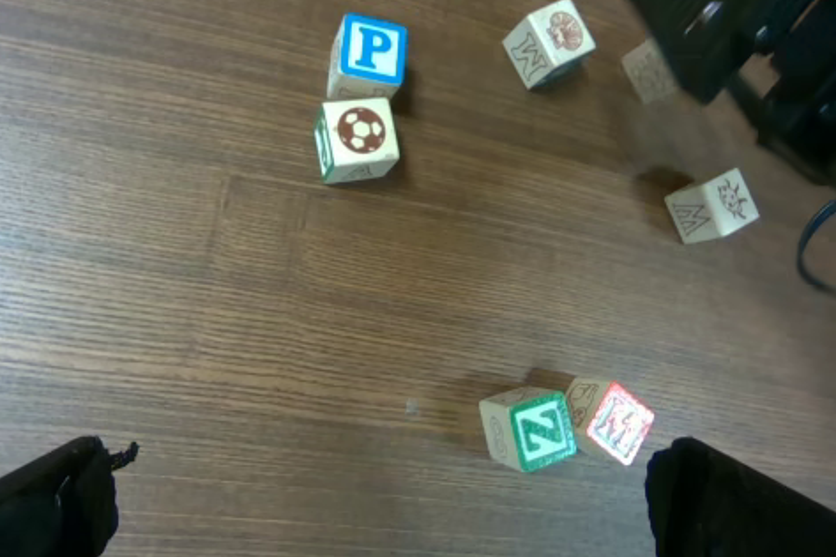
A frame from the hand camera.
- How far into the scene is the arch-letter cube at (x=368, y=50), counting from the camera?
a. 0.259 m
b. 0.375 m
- a
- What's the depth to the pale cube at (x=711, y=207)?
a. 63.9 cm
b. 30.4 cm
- b
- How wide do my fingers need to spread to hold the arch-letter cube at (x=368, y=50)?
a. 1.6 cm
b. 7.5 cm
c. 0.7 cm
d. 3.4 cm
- d
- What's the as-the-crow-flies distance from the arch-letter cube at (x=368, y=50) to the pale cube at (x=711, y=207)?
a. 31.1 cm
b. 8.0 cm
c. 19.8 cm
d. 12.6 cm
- c
